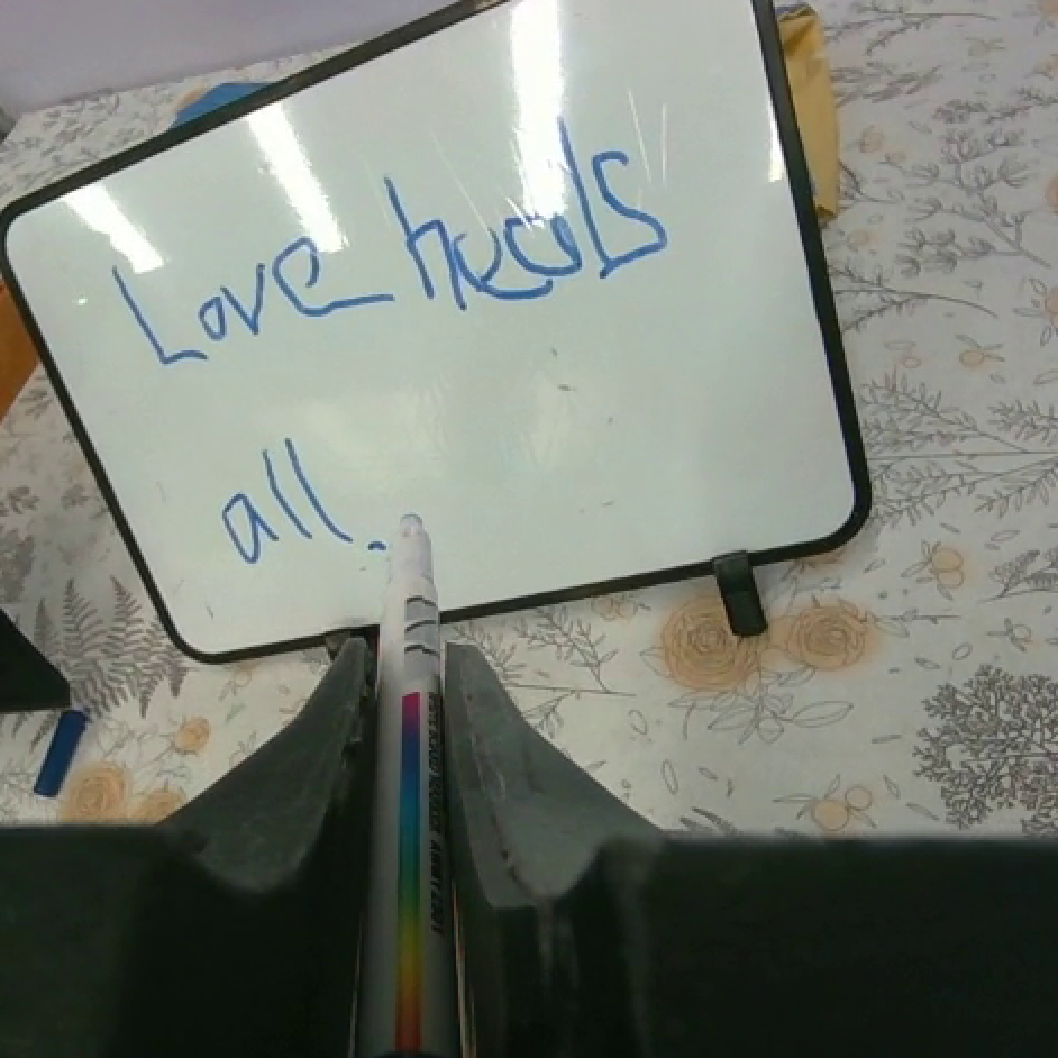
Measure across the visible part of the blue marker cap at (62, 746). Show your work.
Real size ≈ 4.3 cm
Opposite edges: (43, 796), (76, 710)
Size in the image = √((76 − 43)² + (796 − 710)²) = 92 px
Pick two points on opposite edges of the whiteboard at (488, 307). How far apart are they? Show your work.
Real size ≈ 29.7 cm
Opposite edges: (59, 393), (817, 242)
Size in the image = √((817 − 59)² + (393 − 242)²) = 773 px
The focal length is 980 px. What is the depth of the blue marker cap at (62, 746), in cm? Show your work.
Distance from the camera = focal length × real size / size in the image = 980 × 4.3 / 92 = 45.8 cm
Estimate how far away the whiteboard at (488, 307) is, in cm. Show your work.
Distance from the camera = focal length × real size / size in the image = 980 × 29.7 / 773 = 37.7 cm
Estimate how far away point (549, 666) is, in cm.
39.9
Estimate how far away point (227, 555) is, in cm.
41.8
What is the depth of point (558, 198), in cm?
32.2
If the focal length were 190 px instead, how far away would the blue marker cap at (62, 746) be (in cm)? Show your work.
Distance from the camera = focal length × real size / size in the image = 190 × 4.3 / 92 = 8.9 cm
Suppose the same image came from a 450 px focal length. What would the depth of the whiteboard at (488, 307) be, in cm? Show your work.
Distance from the camera = focal length × real size / size in the image = 450 × 29.7 / 773 = 17.3 cm
